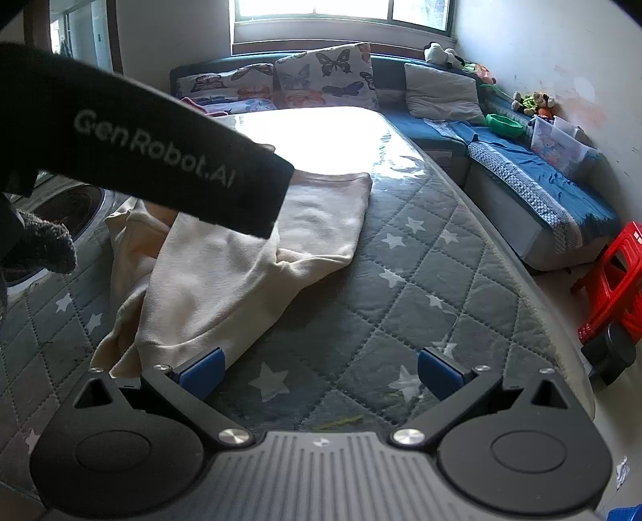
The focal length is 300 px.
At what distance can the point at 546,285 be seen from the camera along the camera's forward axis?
1163mm

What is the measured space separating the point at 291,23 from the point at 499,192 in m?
2.075

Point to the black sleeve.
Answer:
[161,148]

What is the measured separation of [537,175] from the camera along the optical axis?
3.853ft

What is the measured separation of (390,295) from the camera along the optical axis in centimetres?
23.2

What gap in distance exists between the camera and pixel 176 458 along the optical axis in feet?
0.149

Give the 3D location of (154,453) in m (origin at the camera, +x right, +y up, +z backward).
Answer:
(-0.034, -0.035, -0.045)

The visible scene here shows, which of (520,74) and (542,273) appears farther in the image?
(520,74)

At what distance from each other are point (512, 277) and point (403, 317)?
0.441 ft

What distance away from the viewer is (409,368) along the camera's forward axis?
0.189 m

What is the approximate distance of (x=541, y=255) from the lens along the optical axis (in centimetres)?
111.4

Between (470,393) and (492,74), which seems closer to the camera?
(470,393)

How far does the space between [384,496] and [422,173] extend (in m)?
0.406

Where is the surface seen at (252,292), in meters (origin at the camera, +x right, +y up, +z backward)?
(-0.045, -0.010, -0.195)

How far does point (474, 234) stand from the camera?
0.964 ft

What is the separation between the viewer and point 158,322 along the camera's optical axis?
153 millimetres

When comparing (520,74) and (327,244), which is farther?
(520,74)

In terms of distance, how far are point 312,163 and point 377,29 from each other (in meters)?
2.576
